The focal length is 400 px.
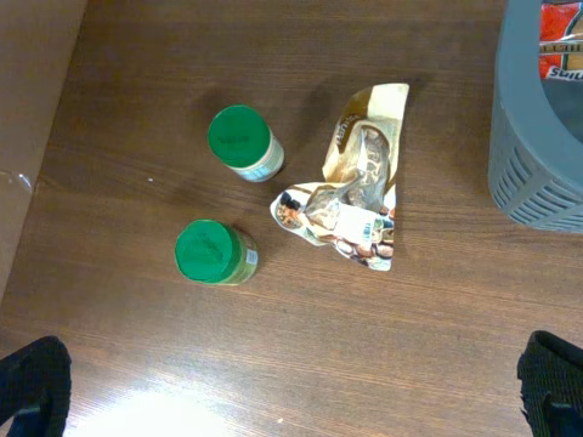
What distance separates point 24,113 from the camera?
1.904ft

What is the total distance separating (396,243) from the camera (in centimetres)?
44.7

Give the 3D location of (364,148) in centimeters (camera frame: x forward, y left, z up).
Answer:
(44.1, -8.3, 7.9)

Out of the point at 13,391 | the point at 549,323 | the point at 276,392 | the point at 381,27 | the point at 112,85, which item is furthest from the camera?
the point at 112,85

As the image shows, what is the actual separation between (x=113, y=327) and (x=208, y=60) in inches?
15.18

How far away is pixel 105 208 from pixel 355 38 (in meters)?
0.412

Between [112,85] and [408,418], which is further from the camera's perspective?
[112,85]

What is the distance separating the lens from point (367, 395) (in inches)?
16.65

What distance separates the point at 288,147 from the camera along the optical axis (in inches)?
20.02

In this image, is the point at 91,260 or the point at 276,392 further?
the point at 91,260

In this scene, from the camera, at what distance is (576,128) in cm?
39.4

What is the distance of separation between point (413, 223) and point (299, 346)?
0.633ft

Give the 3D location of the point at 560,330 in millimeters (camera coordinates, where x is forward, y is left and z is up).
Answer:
(382, -276, -116)

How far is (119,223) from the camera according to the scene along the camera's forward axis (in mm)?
554

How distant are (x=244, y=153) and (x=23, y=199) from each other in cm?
37.3

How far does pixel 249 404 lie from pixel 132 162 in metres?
0.359

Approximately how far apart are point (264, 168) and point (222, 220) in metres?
0.093

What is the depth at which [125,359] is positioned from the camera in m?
0.511

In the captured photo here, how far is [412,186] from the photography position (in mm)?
454

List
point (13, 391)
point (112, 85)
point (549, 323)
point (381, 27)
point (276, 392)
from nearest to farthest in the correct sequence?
point (13, 391) < point (549, 323) < point (276, 392) < point (381, 27) < point (112, 85)

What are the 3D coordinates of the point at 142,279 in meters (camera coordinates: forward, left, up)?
(0.527, 0.193, -0.080)

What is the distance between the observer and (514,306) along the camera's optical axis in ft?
1.308
